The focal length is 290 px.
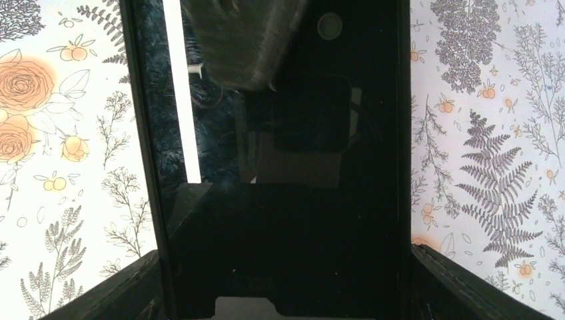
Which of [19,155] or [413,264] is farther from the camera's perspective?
[19,155]

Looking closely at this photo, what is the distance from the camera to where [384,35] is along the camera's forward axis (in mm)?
79

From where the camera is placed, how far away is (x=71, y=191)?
199mm

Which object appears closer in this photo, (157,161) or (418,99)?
(157,161)

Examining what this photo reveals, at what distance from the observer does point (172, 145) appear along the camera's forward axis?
0.084 metres

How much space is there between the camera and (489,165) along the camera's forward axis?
0.942ft

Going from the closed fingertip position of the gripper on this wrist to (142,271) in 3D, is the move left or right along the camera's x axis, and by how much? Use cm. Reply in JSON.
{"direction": "left", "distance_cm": 4.2}

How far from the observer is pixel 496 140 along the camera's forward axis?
29.4 cm

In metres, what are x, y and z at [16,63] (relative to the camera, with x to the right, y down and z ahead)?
(-0.190, -0.070, 0.202)

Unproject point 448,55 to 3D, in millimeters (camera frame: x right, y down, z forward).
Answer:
(170, -111, 294)

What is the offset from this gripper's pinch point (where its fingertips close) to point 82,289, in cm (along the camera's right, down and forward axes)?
(-13.9, 5.2, 9.8)

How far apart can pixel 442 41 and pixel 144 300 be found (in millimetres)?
339

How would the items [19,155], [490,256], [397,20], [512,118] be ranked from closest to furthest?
[397,20] < [19,155] < [490,256] < [512,118]

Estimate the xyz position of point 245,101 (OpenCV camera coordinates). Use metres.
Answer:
(-0.011, -0.018, 0.083)

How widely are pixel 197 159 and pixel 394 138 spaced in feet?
0.189

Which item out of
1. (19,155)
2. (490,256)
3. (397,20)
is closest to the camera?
(397,20)

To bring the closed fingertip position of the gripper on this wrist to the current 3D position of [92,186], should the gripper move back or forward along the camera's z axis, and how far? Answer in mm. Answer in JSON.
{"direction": "forward", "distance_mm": 107}

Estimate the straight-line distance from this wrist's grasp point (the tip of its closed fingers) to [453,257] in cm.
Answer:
23.5

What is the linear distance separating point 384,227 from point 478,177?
258 millimetres

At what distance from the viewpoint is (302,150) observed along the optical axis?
0.083 metres

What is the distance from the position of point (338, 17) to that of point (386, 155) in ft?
0.137

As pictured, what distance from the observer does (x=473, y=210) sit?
275mm

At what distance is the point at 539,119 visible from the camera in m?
0.312

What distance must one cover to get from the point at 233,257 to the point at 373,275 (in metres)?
0.042

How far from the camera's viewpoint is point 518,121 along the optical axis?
0.998ft

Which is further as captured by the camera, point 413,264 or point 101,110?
point 101,110

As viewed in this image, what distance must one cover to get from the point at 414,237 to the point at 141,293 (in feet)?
0.785
